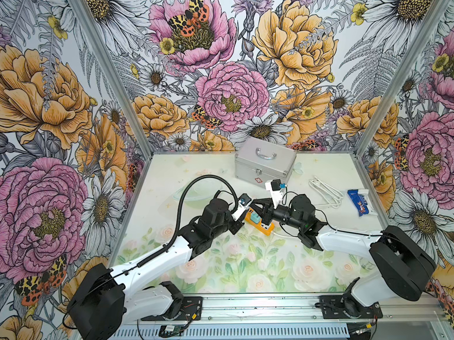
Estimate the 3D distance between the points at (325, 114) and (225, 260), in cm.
82.3
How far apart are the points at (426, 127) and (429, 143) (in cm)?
6.3
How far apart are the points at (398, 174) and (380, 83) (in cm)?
40.6
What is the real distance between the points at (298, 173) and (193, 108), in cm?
62.2
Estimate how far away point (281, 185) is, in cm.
71.5
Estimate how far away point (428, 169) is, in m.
0.81
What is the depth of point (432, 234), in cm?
79.1
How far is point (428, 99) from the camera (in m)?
0.80
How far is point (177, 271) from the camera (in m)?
0.83
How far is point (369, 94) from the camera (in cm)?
101.1
